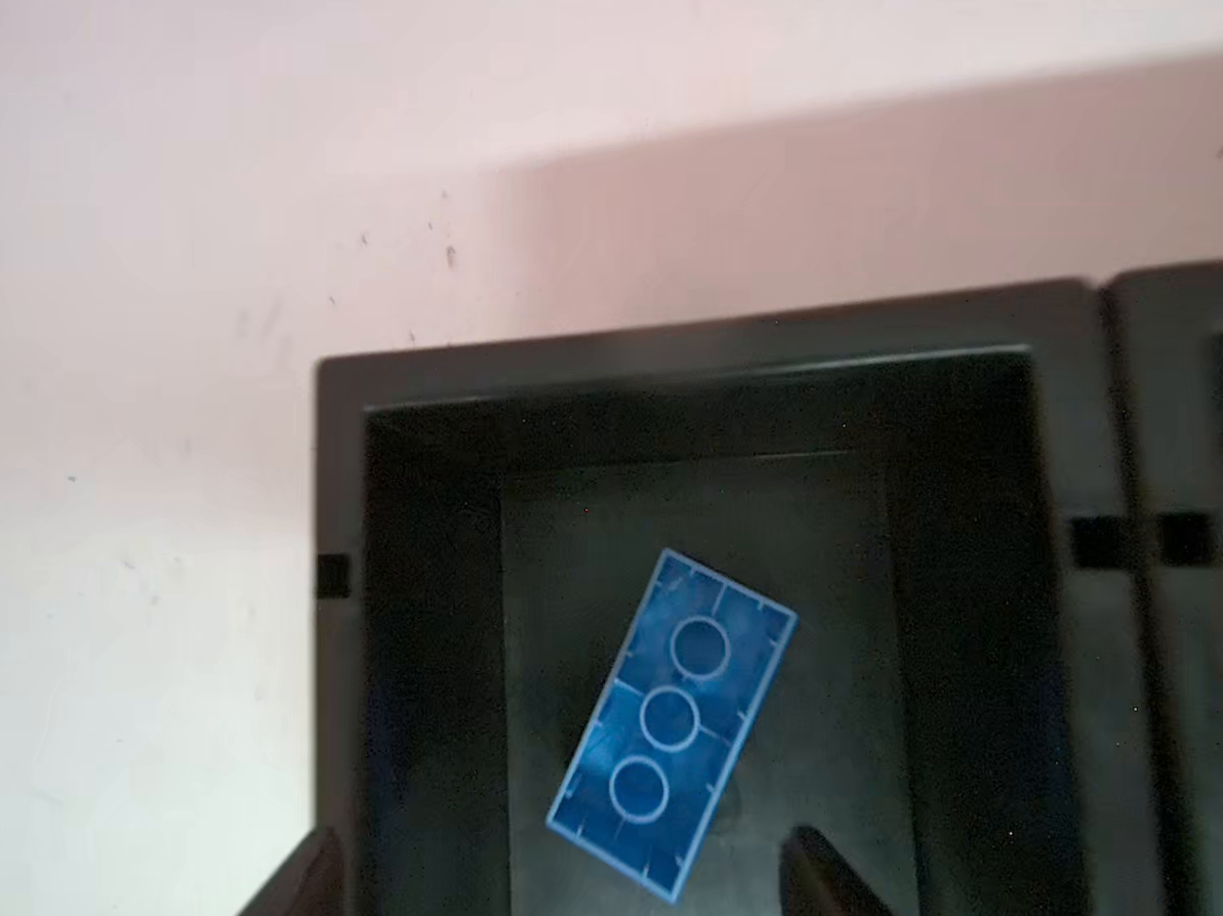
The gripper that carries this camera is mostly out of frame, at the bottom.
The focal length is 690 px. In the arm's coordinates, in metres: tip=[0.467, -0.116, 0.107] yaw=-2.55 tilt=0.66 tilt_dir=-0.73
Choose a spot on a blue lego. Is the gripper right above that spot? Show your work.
Blue lego: pixel (675, 726)
Spot straight below the gripper: (607, 775)
Offset right in the image: about 0.015 m
Offset up in the image: about 0.010 m
Image right, in the arm's axes = (cos(yaw), sin(yaw)) = (cos(-2.55), sin(-2.55)) = (-0.830, -0.558)
Image up, in the arm's axes = (-sin(yaw), cos(yaw)) = (0.558, -0.830)
Move = offset right * image right + offset up * image up = 0.015 * (-0.830, -0.558) + 0.010 * (0.558, -0.830) = (-0.007, -0.017) m
New position = tip + move = (0.467, -0.116) + (-0.007, -0.017) = (0.460, -0.133) m
Distance to move = sqrt((-0.007)^2 + (-0.017)^2) = 0.018 m
Lined up (within 0.02 m)? 0.018 < 0.02, so yes
